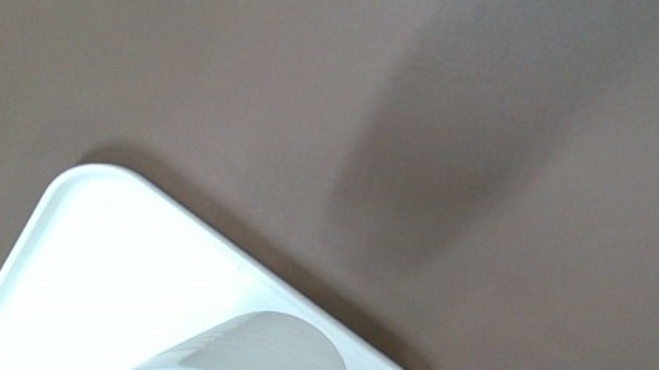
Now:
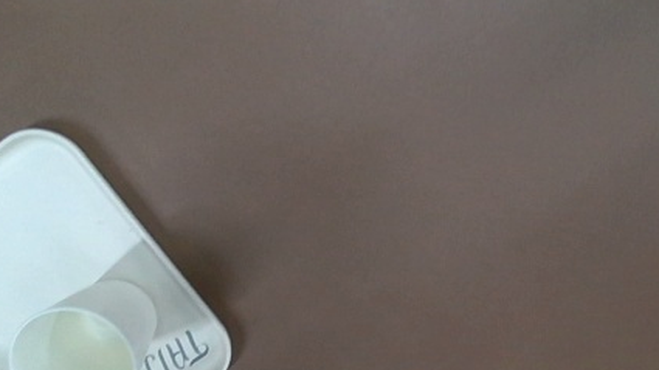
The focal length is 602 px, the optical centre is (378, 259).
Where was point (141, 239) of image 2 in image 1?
[257, 277]
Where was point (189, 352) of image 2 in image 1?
out of view
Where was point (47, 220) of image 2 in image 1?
[133, 285]
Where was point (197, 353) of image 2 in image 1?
out of view
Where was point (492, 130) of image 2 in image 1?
out of view
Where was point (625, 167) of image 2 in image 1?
out of view
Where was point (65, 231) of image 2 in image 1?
[159, 293]
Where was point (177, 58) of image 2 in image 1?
out of view
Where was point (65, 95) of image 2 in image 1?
[103, 108]
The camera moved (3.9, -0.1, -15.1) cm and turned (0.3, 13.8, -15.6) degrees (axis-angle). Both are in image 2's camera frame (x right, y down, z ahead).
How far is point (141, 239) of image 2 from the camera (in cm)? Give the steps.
Same point in image 1: (257, 277)
Lens distortion: small
Corrected for the turn = (257, 277) rotated by (-0.3, -13.8, 15.6) degrees = (96, 225)
Disparity in x = 96 - 141 = -45 px
Pixels from centre = 96 - 378 = -282 px
Depth = (focal length × move right - pixels from centre × move ahead) / disparity = (602 × 3.9 - (-282) × (-15.1)) / (-45) = (2347.8 - 4258.2) / (-45) = -1910.4 / (-45) = 42.5 cm
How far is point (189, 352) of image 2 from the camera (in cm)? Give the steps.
Same point in image 1: out of view, so can't triangulate
Depth by eye ≈ 45.3 cm
